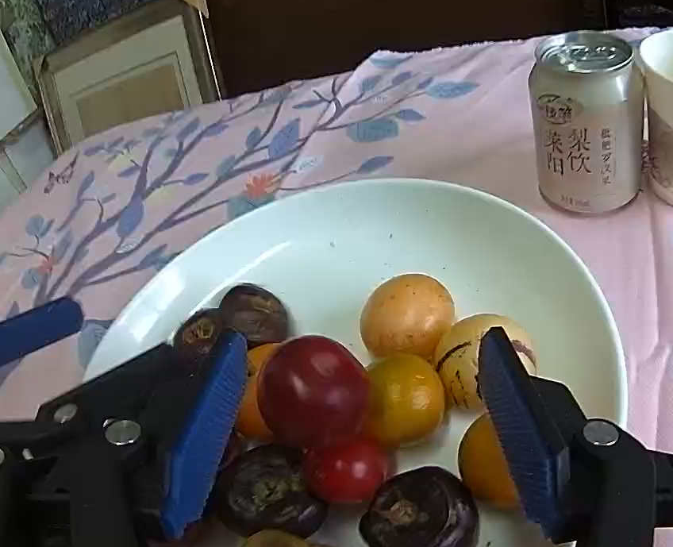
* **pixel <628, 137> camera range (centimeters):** 21
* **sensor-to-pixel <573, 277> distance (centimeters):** 19
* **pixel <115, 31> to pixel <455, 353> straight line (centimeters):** 127
